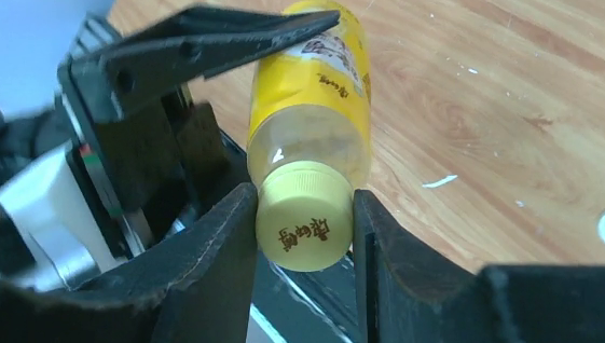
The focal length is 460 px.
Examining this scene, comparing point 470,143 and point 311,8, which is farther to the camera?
point 470,143

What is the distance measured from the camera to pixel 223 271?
10.3 centimetres

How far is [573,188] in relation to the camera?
1.211 feet

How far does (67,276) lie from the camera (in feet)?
0.427

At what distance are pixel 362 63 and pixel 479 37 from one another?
246 mm

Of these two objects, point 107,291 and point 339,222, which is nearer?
point 107,291

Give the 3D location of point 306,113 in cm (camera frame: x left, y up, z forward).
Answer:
(-0.2, 2.1, 16.6)

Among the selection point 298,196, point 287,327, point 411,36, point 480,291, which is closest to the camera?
point 480,291

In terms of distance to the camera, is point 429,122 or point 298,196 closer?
point 298,196

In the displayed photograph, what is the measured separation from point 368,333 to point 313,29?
0.490ft

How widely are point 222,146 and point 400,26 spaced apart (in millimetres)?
273

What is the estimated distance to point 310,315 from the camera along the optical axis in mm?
492

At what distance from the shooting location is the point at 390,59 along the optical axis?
17.99 inches

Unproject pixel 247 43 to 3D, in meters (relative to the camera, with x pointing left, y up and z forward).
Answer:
(0.023, 0.055, 0.195)

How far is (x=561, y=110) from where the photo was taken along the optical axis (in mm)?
375

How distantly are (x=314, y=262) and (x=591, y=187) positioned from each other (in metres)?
0.320

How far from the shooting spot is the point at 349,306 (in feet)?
1.545

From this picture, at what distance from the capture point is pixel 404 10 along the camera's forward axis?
0.450 m

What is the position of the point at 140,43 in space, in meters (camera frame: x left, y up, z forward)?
(0.060, 0.047, 0.170)

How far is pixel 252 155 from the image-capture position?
0.168 metres

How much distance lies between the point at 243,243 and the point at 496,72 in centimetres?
35.5

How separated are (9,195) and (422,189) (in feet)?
1.155

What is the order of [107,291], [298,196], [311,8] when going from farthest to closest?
[311,8], [298,196], [107,291]
